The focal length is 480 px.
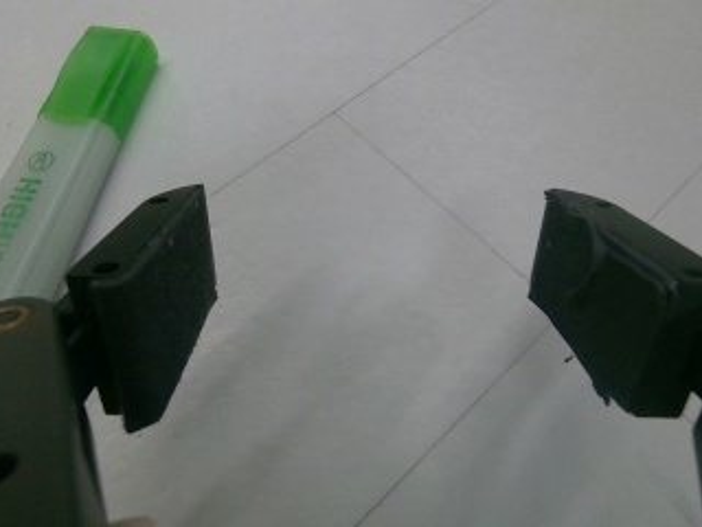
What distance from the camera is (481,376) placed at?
0.394 feet

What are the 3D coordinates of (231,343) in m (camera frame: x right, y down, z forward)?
(-0.031, 0.021, 0.123)

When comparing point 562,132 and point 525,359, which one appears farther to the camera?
point 562,132

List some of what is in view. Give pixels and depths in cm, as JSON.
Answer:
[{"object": "highlighter", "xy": [42, 185], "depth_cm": 12.8}]

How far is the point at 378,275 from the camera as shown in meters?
0.13

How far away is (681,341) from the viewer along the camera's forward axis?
0.07 m

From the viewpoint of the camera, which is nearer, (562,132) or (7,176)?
(7,176)

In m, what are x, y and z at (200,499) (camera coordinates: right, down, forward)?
(-0.034, 0.054, 0.107)

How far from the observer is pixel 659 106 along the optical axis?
0.517ft

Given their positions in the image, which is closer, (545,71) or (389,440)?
(389,440)

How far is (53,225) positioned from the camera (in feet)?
0.41

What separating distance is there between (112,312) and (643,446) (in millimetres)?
119

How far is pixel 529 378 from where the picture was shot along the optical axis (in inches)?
4.72

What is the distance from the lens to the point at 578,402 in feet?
0.39

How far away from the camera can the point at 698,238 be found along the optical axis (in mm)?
137

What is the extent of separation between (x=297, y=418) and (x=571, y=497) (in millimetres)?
65

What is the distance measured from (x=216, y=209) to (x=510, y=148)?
0.09m

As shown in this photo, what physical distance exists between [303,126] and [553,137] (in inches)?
3.16
